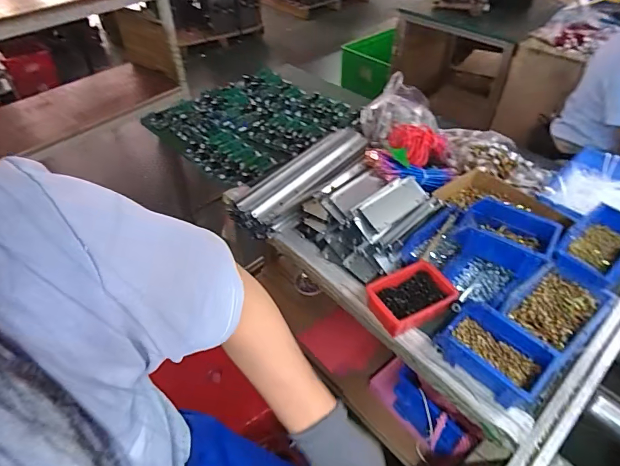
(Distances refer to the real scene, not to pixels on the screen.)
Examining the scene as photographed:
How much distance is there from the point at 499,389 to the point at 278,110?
3.662 feet

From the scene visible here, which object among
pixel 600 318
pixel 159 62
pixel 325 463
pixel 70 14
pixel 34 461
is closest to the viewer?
pixel 34 461

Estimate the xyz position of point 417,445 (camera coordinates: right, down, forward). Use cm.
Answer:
(24.6, 48.5, 90.3)

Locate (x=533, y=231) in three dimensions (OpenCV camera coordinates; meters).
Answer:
(0.416, -0.004, 0.736)

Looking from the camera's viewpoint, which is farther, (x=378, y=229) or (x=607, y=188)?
(x=607, y=188)

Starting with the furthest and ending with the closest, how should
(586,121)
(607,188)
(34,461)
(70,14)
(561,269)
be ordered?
(70,14) > (586,121) > (607,188) > (561,269) > (34,461)

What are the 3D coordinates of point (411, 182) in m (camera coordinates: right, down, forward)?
(0.224, -0.112, 0.875)

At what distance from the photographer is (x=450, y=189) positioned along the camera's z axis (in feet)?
3.133

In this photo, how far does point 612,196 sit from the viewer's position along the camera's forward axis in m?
0.914

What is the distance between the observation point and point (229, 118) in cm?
135.2

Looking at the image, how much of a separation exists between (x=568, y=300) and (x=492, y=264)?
14.0 cm

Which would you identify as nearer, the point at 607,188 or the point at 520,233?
the point at 520,233

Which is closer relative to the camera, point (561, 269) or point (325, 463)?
point (325, 463)

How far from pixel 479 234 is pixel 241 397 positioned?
24.00 inches

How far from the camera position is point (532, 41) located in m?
1.709

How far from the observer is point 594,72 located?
1.218 m

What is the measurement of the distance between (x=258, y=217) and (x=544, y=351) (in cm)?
55.3

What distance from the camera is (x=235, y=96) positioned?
1.441m

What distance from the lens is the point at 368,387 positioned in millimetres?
1010

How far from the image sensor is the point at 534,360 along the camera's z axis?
630mm

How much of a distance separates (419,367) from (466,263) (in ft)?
0.729

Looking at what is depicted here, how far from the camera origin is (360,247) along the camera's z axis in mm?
808

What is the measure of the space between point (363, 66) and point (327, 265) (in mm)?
2160
